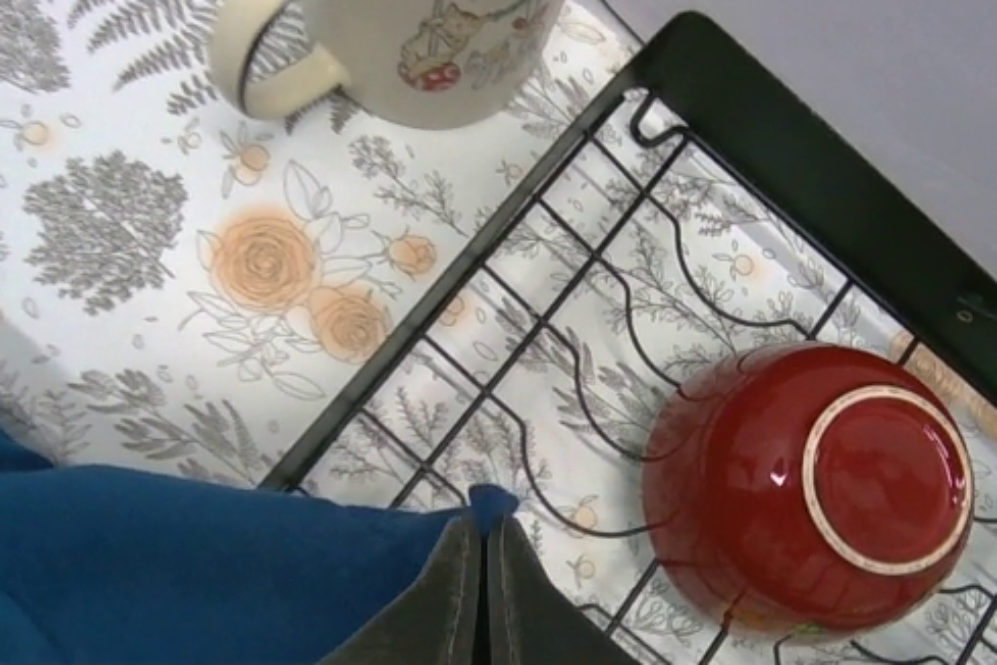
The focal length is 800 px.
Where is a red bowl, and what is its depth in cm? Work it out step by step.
Location: (808, 480)
Opposite edges: (643, 491), (971, 491)
Size in the image = 971 − 643 = 328 px
Physical size ≈ 10.7 cm
Depth = focal length × physical size / size in the image = 800 × 10.7 / 328 = 26.1 cm
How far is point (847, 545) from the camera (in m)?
0.245
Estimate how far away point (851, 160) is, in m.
0.285
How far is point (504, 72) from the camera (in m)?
0.306
